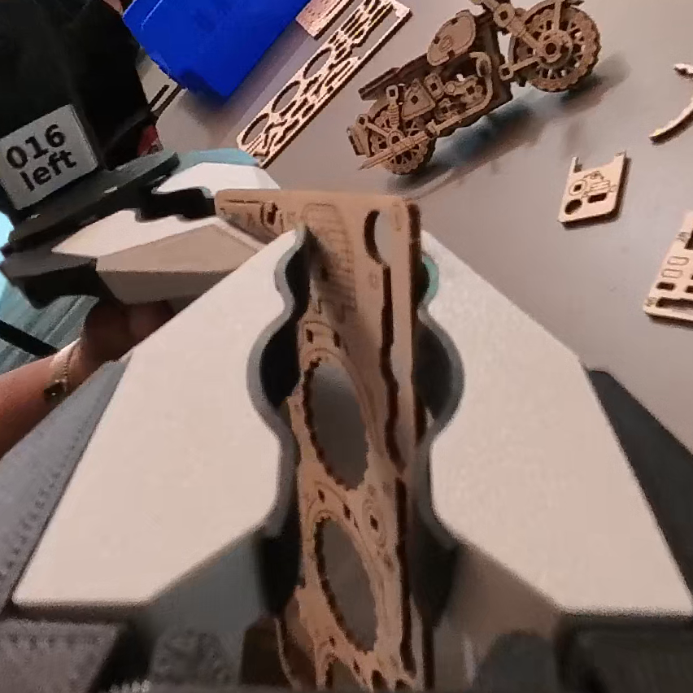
Estimate how far from the lens the point at column 470, row 147 is. In inches, please. Answer in a sentence.

In this image, the depth of the point at column 470, row 147 is roughly 12.1 inches.

From the point at column 126, row 71, how far is the point at column 226, row 546, in inches? Answer in a sentence.

Measured in 3D, the distance from the point at column 126, row 71 to the point at column 226, row 546 is 49.9 inches.

How much more depth does the point at column 503, row 136 have than the point at column 616, row 320, in inches? Answer in a sentence.

Behind the point at column 616, row 320, at a greater camera distance, sits the point at column 503, row 136, by 3.5 inches.

Estimate the camera's range to the point at column 6, row 404. In inches, please. Answer in a sentence.

In this image, the depth of the point at column 6, row 404 is roughly 15.2 inches.

Need depth of the point at column 446, row 683 from the camera. In inches, please. Answer in a sentence.

The camera is separated from the point at column 446, row 683 by 7.5 inches.

Does the point at column 226, row 546 fall at a range of less than 3.9 inches from the camera?

Yes

Kindly provide the distance between the point at column 446, row 683 and the point at column 616, row 320. In inches, please. Answer in a sentence.

The 3D distance between the point at column 446, row 683 and the point at column 616, row 320 comes to 4.6 inches.

